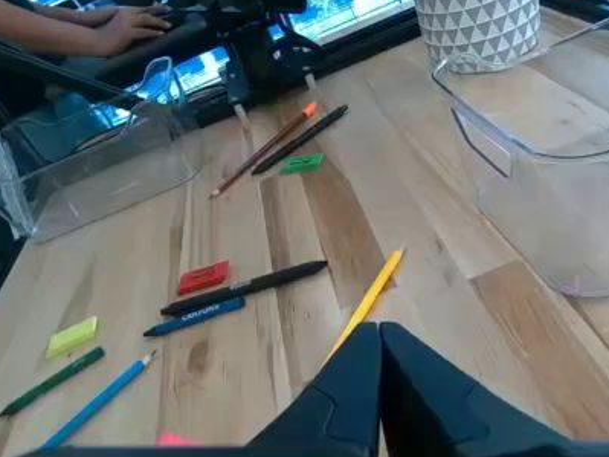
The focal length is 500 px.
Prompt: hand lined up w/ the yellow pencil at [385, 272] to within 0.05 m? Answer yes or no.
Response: no

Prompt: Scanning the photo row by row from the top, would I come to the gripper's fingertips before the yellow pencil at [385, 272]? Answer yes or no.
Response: no

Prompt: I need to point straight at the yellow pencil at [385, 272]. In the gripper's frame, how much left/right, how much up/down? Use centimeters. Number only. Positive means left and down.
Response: [-2.5, 8.0]

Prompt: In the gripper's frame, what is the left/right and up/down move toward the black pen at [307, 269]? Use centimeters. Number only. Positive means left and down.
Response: [3.3, 9.0]

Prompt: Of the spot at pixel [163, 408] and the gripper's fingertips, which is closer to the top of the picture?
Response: the gripper's fingertips

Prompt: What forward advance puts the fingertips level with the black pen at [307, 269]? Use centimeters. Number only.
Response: 27.0

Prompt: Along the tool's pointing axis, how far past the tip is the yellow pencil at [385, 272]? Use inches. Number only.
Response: 9.4

